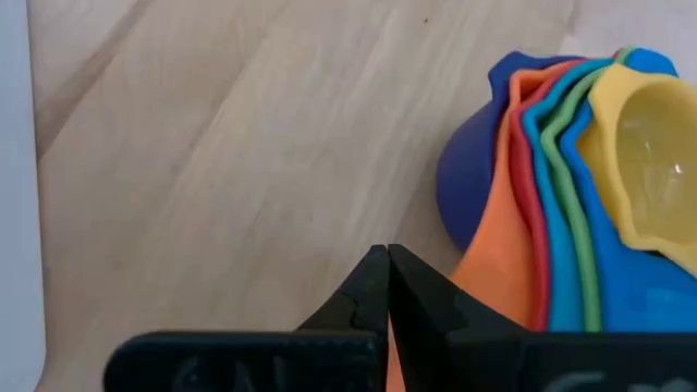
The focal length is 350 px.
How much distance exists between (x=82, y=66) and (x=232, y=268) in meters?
0.100

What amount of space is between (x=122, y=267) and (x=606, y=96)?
6.65 inches

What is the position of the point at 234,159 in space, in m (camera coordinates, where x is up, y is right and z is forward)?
(0.016, -0.048, 0.147)

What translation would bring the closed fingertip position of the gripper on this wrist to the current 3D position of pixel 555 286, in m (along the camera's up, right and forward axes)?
(-0.004, 0.043, -0.018)

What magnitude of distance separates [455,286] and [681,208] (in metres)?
0.085

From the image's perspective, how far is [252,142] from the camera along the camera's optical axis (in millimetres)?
150

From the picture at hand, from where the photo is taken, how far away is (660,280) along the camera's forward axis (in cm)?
9.2

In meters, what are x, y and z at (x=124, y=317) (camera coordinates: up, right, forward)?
(-0.044, -0.083, 0.129)

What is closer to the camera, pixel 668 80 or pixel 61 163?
pixel 668 80

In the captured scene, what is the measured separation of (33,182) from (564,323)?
17.6 cm

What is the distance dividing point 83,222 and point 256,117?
0.252ft

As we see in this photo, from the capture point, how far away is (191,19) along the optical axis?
153 millimetres

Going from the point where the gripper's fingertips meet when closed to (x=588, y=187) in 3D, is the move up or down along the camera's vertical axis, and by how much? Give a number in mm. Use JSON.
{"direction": "up", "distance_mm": 21}

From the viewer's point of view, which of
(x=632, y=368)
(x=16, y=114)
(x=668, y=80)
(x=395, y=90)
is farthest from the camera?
(x=395, y=90)

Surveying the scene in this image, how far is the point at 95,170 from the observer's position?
13.4 cm

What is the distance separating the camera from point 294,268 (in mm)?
146

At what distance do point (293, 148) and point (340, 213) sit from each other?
0.035 meters

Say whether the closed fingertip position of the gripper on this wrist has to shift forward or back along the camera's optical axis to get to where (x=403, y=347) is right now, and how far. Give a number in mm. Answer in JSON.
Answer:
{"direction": "back", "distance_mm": 25}

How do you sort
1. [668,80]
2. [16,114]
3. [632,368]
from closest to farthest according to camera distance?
[632,368] < [668,80] < [16,114]

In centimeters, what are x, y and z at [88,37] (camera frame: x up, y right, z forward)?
(6.5, -10.5, 14.2)

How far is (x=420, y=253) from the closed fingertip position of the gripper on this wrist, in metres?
0.055

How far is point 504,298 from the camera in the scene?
9.8 centimetres

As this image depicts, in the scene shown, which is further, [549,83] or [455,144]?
[455,144]

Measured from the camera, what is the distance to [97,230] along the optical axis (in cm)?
13.1

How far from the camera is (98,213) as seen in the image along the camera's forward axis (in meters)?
0.132

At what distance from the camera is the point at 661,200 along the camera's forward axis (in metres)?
0.107

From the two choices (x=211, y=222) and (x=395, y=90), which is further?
(x=395, y=90)
